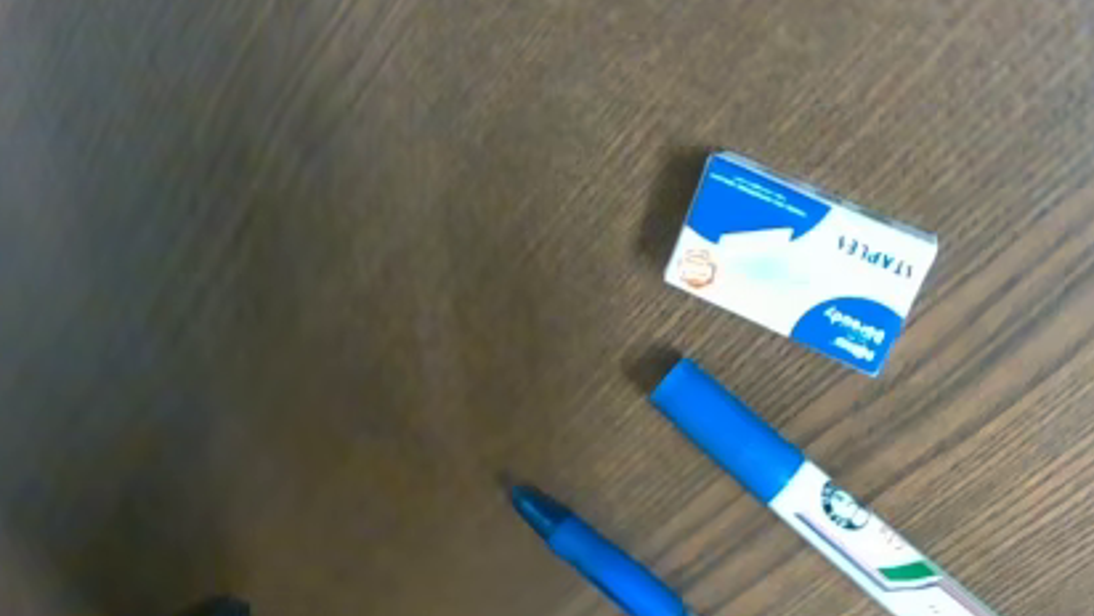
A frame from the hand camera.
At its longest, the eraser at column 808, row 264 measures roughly 5.1 centimetres.
